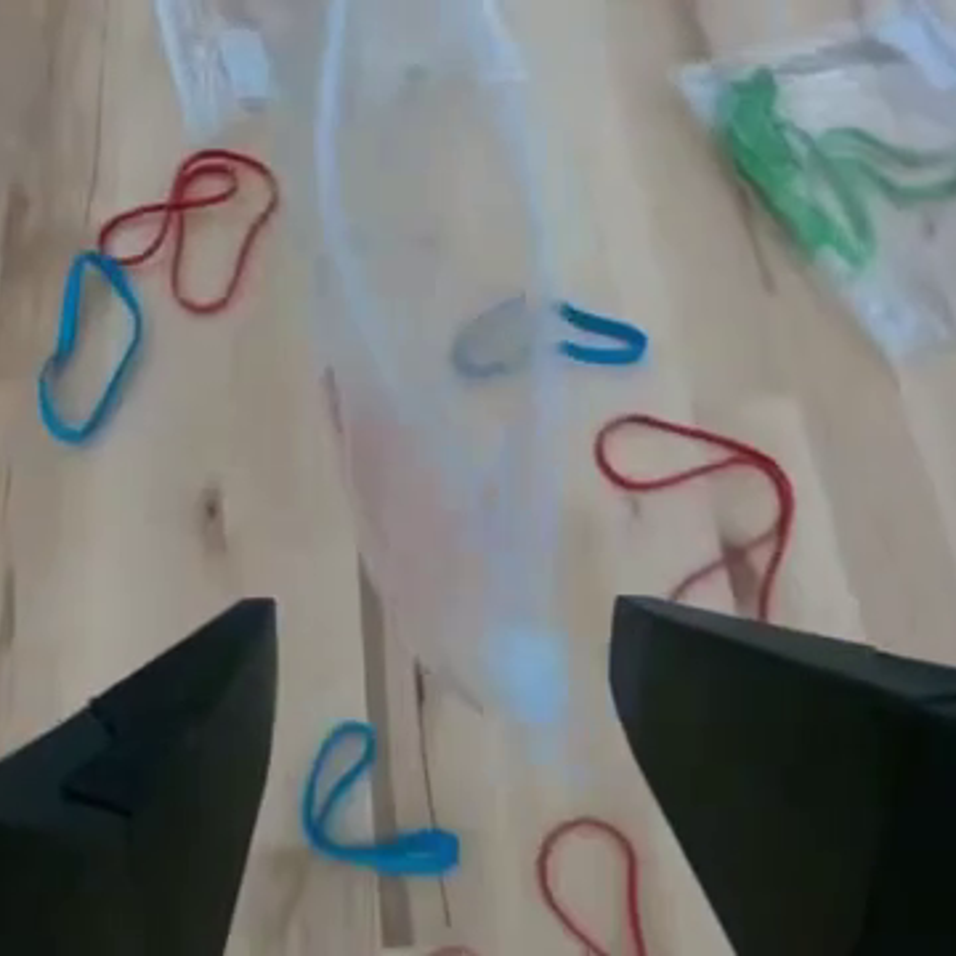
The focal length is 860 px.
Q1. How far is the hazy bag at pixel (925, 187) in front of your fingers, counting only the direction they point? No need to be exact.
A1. 30 cm or so.

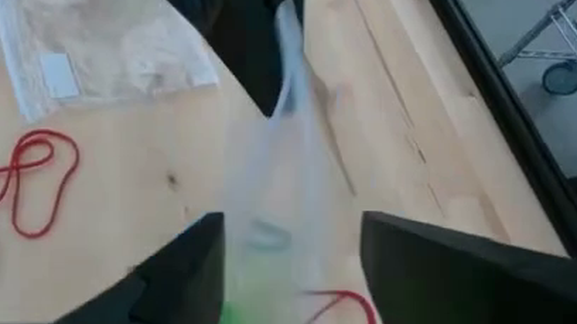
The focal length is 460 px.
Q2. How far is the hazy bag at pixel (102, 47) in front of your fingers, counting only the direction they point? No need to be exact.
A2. 28 cm or so.

